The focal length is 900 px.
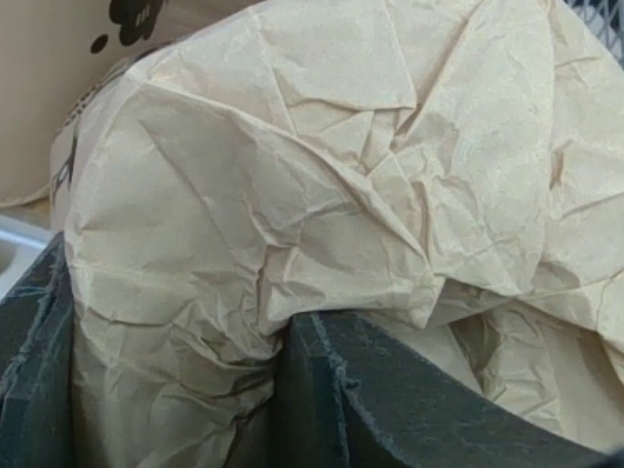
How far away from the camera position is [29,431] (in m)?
0.087

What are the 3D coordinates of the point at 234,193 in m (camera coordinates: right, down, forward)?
(-0.010, -0.005, 0.114)

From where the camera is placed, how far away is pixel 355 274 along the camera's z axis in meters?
0.115

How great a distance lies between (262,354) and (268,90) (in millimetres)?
34

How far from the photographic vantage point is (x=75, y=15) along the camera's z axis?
0.210 m

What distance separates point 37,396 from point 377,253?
0.046 meters

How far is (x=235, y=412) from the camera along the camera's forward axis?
0.120 metres

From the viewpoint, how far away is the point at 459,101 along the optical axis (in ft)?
0.398

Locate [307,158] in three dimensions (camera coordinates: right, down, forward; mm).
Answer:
(-1, -10, 113)

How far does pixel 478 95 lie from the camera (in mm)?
123

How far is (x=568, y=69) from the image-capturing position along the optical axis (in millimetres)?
134

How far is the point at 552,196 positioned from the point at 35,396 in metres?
0.074

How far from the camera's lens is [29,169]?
10.00 inches

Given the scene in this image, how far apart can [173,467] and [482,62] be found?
68mm

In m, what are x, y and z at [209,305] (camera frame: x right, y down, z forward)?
(-0.014, 0.009, 0.116)

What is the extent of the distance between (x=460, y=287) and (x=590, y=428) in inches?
1.25

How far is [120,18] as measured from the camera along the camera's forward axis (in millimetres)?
225

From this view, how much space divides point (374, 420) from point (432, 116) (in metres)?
0.050
